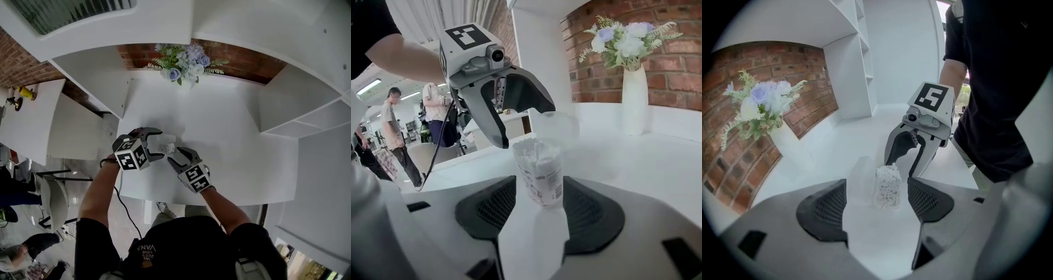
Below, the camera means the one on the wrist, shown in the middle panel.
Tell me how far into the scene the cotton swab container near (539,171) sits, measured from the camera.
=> around 4.0 inches
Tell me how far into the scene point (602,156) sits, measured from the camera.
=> around 7.4 inches
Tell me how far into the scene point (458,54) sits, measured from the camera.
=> around 3.6 inches
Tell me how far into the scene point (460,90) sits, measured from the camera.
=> around 4.4 inches
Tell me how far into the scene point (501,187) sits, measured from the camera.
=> around 3.1 inches
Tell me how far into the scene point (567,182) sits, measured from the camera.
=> around 3.9 inches
